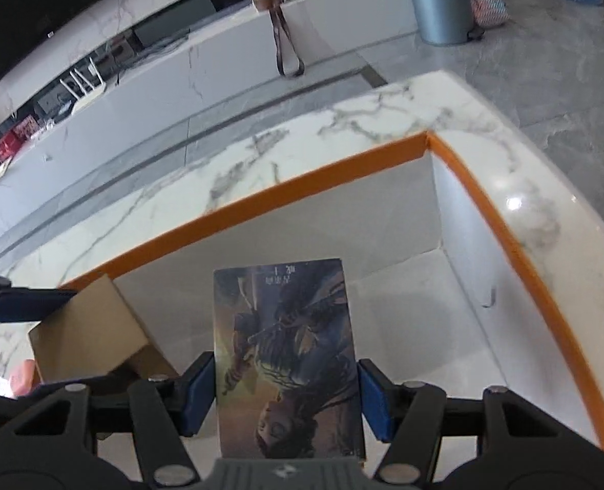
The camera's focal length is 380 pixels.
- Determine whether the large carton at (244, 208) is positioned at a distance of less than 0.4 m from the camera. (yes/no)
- yes
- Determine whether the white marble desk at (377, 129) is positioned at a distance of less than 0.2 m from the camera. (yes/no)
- no
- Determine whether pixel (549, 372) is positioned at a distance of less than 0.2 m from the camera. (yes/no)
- yes
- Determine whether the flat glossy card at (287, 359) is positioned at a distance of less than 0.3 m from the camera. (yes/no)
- yes
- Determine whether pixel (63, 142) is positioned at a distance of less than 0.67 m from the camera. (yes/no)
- no
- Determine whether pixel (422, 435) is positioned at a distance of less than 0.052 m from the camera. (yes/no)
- no
